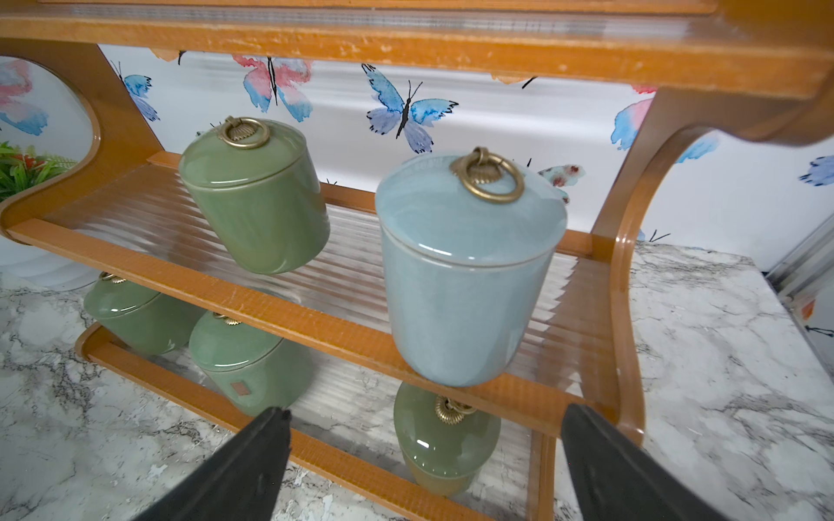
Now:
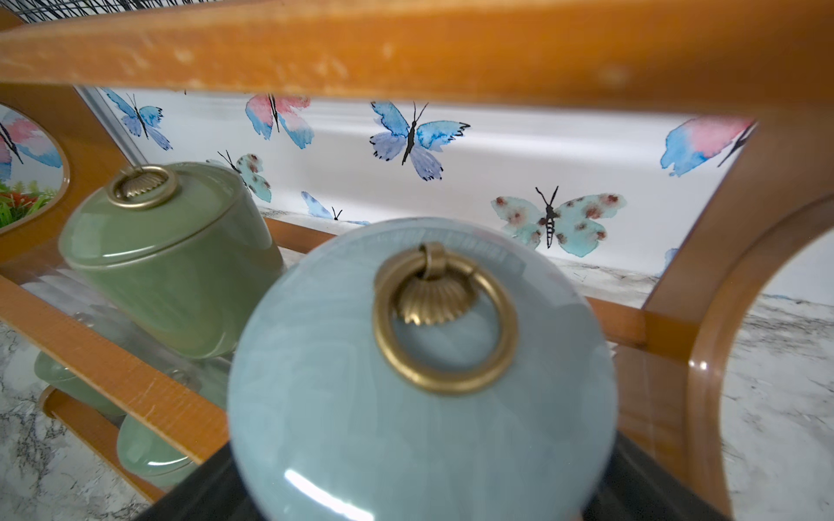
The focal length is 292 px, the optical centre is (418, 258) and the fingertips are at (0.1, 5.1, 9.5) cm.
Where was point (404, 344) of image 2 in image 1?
[475, 186]
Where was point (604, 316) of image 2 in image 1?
[565, 239]
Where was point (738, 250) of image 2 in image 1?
[639, 174]
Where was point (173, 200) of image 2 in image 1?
[265, 145]
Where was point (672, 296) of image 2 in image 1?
[606, 217]
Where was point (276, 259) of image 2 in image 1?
[322, 203]
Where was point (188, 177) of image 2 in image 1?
[269, 131]
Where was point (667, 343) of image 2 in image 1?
[603, 247]
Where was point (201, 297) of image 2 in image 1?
[277, 222]
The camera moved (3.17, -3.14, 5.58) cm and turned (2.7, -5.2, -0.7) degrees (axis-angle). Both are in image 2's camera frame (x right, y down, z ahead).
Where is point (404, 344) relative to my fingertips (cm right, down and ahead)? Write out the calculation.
Same point in image 1: (475, 186)
Lens distortion: small, but non-square pixels can throw off triangulation
Estimated depth ≈ 5.3 cm
Right of the camera ≈ -0.3 cm
Down from the camera ≈ 1.4 cm
Offset = (right, down, depth) − fingertips = (-0.3, 1.4, 5.3) − (0.1, 5.1, 9.5) = (-0.4, -3.7, -4.2) cm
Between the fingers? no
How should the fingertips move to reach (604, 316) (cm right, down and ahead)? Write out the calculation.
Same point in image 1: (565, 239)
Lens distortion: small, but non-square pixels can throw off triangulation
Estimated depth ≈ 16.1 cm
Right of the camera ≈ 10.2 cm
Down from the camera ≈ 3.0 cm
Offset = (right, down, depth) − fingertips = (10.2, 3.0, 16.1) − (0.1, 5.1, 9.5) = (10.1, -2.1, 6.6) cm
Between the fingers? no
